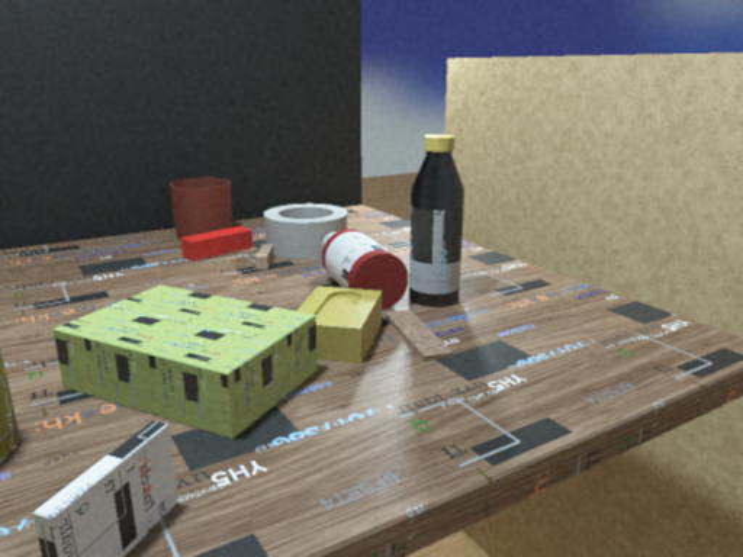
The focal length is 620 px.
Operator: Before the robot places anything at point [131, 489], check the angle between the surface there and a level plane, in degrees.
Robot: 90
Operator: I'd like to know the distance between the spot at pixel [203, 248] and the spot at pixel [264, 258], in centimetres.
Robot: 9.6
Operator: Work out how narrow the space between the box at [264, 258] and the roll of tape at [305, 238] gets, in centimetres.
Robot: 0.6
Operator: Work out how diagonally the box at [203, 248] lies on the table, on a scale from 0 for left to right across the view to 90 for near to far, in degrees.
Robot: 44
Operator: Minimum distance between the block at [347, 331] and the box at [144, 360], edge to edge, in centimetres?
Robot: 1.1
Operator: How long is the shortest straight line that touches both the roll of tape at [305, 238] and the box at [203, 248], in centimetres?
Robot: 1.8
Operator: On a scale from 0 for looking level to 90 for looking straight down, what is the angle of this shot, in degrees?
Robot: 19
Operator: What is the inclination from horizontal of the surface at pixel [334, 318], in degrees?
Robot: 6
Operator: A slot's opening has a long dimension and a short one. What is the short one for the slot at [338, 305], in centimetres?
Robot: 3.2
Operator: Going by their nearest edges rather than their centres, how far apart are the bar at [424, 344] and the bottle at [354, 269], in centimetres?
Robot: 1.7
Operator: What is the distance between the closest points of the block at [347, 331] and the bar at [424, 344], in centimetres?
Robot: 0.8
